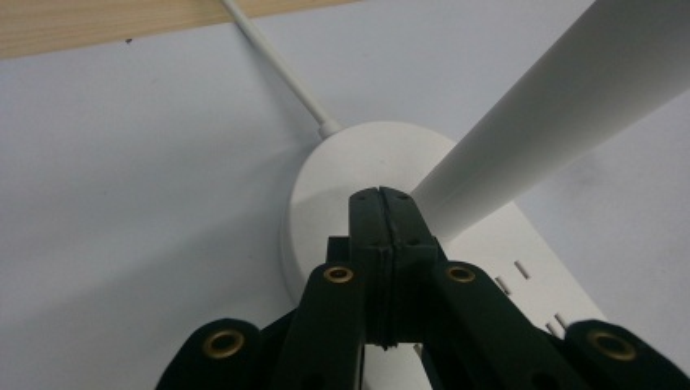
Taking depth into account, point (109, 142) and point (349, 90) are 5 in apart.
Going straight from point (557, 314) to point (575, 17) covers 11 in.
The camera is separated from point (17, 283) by 5 in.
